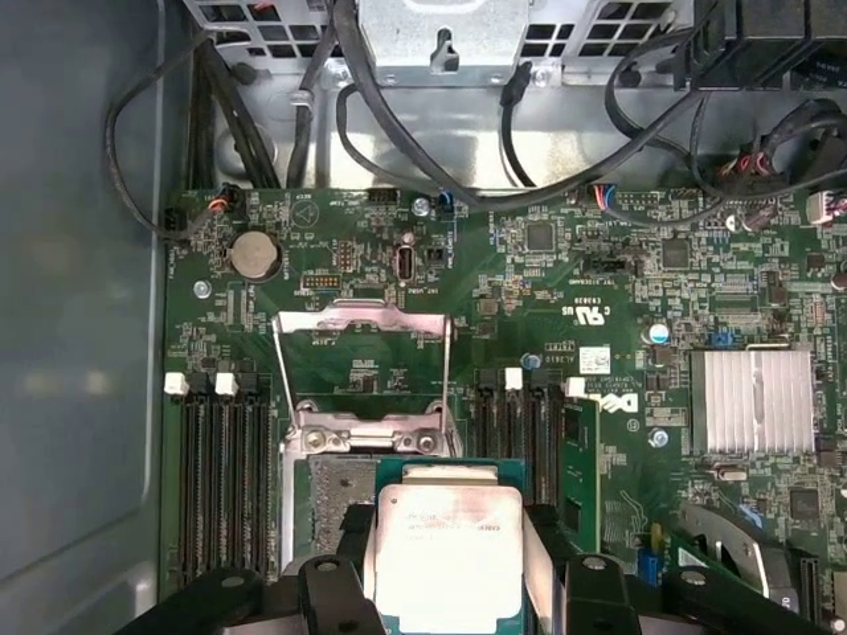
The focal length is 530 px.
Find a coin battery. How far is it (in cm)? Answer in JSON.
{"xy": [254, 255], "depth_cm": 22.2}
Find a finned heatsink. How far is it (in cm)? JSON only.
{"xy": [751, 398], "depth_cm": 21.0}
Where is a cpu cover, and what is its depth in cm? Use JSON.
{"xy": [360, 316], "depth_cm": 22.1}
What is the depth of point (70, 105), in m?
0.170
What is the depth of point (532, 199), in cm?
21.9
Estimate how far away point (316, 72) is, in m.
0.238
